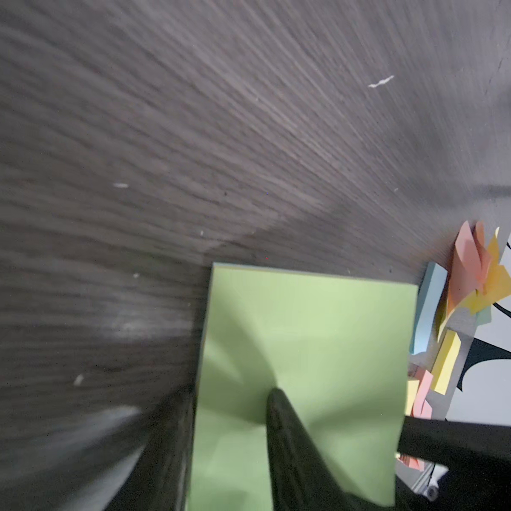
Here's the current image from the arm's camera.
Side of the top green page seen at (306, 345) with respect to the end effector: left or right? Right
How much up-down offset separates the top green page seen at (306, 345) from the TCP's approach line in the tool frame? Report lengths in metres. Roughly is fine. Up 0.02 m
